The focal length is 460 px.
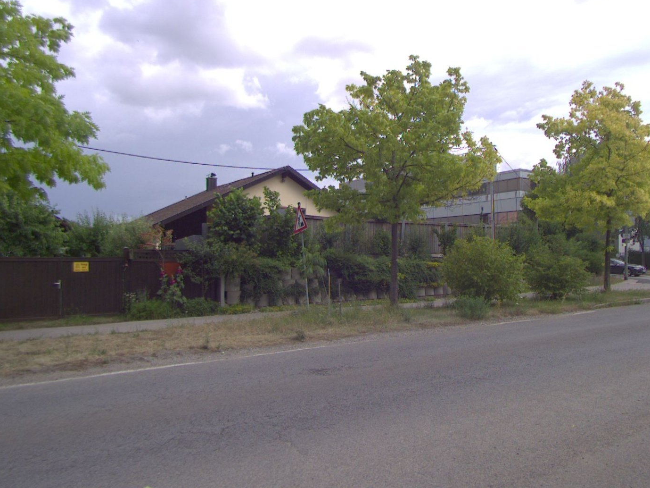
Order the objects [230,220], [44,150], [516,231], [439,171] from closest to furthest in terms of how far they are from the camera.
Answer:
[44,150], [439,171], [230,220], [516,231]

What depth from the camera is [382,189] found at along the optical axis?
551 inches

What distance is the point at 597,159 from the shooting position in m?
14.8

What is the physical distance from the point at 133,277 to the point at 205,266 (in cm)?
198

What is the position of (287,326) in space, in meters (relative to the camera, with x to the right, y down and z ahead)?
(-0.73, 1.59, 9.39)

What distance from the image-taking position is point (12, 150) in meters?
8.17

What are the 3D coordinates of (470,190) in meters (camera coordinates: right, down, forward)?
(3.77, -1.33, 11.77)

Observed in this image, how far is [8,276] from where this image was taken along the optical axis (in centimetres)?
1231

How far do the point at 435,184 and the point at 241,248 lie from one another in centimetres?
688

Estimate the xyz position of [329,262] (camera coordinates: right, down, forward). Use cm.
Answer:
(19, 64, 1704)

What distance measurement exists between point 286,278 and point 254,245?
1600mm

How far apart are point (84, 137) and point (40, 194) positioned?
2.17 meters

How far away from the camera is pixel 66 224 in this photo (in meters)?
28.5

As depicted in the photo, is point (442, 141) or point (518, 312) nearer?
point (442, 141)

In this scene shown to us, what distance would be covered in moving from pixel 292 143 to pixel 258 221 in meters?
4.59

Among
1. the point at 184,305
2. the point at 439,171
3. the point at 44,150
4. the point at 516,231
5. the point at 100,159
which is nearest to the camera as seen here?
the point at 44,150

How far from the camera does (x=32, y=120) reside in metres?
6.85

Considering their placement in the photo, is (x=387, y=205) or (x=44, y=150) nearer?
(x=44, y=150)

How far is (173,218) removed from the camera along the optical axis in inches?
1423

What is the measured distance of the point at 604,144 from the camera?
15181mm

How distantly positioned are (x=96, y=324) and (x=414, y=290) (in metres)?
11.5

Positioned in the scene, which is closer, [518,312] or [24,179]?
[24,179]

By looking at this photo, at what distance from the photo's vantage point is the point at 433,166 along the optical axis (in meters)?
11.1
